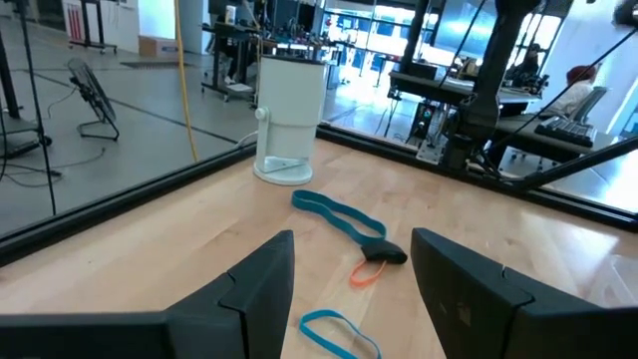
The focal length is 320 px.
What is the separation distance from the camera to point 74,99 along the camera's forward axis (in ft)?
10.674

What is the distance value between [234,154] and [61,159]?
219.9 centimetres

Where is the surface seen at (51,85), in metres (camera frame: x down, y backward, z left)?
(-1.028, -3.363, 2.846)

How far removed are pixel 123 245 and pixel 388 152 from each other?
576mm

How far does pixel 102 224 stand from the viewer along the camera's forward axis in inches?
14.22

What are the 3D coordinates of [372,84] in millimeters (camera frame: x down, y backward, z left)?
(-1193, -3901, -613)

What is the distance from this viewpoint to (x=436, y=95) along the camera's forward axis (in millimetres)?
1263

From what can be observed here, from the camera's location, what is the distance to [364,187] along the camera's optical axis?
0.582 m

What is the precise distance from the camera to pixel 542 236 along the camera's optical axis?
535mm

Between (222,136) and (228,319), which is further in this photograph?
(222,136)

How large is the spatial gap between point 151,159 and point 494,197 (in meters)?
2.334

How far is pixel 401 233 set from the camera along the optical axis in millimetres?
462

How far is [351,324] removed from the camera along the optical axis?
0.296m

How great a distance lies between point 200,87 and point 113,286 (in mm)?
4348

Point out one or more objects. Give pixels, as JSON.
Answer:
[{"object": "orange bands", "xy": [365, 280]}]

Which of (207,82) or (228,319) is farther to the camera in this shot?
(207,82)

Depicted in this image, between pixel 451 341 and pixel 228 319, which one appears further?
pixel 451 341

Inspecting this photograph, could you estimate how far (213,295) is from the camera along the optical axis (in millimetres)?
63
